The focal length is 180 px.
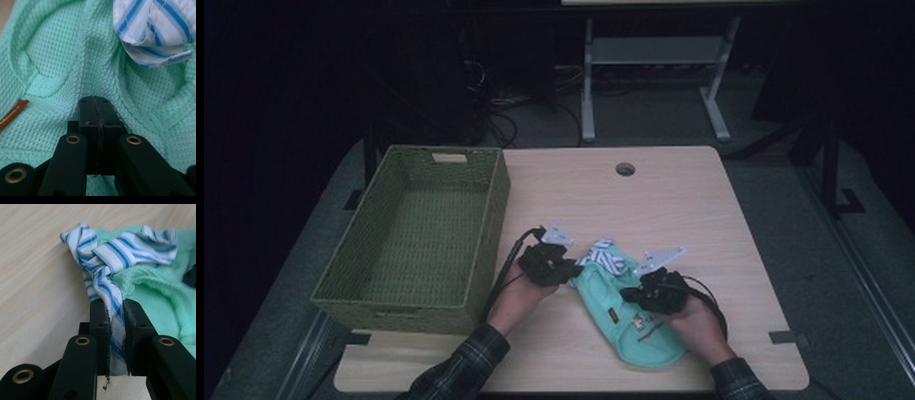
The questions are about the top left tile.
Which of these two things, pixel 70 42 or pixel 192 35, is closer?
pixel 192 35

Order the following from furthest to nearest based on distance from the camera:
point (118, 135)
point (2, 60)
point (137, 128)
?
1. point (2, 60)
2. point (137, 128)
3. point (118, 135)

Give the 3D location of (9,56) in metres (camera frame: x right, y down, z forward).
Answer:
(-0.063, -0.029, 0.119)

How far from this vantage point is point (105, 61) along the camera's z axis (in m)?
0.102

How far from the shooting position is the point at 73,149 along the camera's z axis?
2.52 inches

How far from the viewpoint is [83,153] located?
2.46 inches

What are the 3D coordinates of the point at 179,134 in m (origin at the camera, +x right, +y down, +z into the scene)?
(0.041, 0.019, 0.097)

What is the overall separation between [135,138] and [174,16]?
59mm

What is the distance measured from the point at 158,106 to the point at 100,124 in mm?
44

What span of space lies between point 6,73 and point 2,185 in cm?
7.8

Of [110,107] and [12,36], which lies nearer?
[110,107]

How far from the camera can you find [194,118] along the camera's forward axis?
0.325 ft

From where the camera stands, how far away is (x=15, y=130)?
0.301 feet

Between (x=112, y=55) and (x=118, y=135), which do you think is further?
(x=112, y=55)

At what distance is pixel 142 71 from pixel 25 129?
0.074 meters

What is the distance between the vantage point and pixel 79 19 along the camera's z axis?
0.117m

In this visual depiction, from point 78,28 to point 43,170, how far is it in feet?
0.282

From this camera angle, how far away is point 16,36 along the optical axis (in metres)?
0.124

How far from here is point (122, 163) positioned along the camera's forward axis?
70mm

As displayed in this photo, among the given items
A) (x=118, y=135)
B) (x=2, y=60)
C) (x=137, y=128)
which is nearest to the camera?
(x=118, y=135)

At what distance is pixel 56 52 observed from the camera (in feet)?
0.366

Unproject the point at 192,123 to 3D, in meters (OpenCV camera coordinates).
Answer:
(0.048, 0.013, 0.098)

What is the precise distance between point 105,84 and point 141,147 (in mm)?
45
